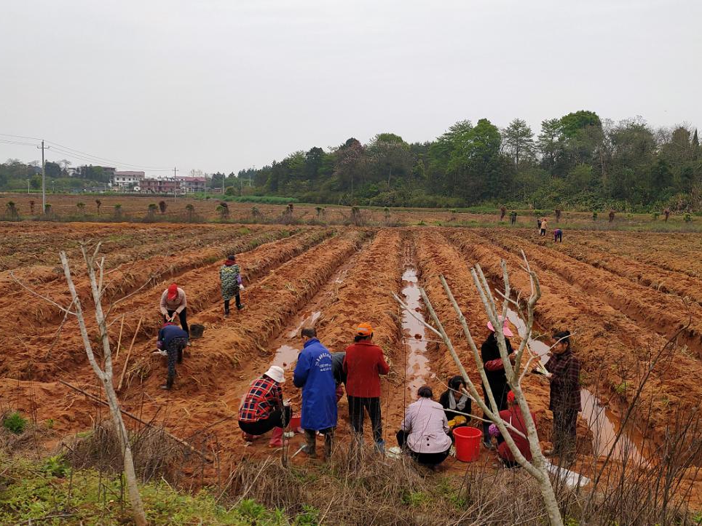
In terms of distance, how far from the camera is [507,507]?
3.48m

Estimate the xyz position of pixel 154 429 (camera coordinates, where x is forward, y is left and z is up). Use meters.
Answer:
(4.66, 1.94, -1.65)

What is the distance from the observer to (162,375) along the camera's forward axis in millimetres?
7984

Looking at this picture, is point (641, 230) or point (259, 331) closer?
point (259, 331)

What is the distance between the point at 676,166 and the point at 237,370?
61.9 m

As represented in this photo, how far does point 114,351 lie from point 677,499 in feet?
30.7

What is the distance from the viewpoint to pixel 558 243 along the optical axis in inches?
1034

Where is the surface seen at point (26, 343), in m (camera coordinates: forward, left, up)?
(9.20, 6.29, -1.55)

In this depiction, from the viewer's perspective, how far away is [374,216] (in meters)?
41.5

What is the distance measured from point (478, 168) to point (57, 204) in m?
51.4

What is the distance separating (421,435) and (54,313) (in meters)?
10.0

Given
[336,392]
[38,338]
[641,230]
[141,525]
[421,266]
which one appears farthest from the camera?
[641,230]

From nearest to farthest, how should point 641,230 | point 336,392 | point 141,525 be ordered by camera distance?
point 141,525, point 336,392, point 641,230

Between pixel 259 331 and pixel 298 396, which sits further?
pixel 259 331

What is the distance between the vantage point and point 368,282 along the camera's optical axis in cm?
1460

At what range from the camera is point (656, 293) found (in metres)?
12.8

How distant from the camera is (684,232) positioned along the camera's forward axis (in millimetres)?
32214

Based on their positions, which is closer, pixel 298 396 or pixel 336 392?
pixel 336 392

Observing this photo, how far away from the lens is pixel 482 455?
5623 millimetres

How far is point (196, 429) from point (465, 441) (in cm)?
350

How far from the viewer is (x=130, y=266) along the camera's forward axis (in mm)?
15024

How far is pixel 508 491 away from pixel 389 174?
73.1 meters

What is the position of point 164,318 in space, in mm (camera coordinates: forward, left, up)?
(10437, 4140, -1228)
